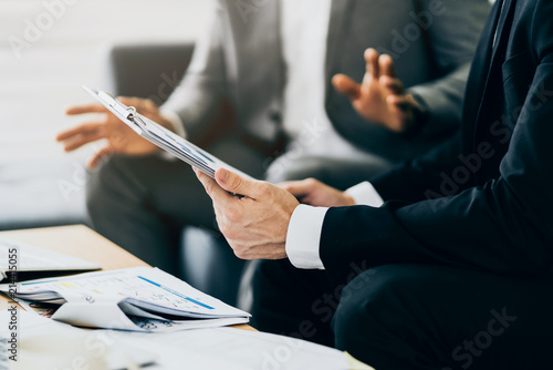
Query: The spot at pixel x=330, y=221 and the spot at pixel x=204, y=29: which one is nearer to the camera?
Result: spot at pixel x=330, y=221
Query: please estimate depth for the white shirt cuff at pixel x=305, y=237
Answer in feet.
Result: 4.2
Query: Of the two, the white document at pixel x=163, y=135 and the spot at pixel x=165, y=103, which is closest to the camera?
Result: white document at pixel x=163, y=135
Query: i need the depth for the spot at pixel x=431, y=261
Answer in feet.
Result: 4.1
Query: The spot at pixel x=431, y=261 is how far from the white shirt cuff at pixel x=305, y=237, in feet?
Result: 0.5
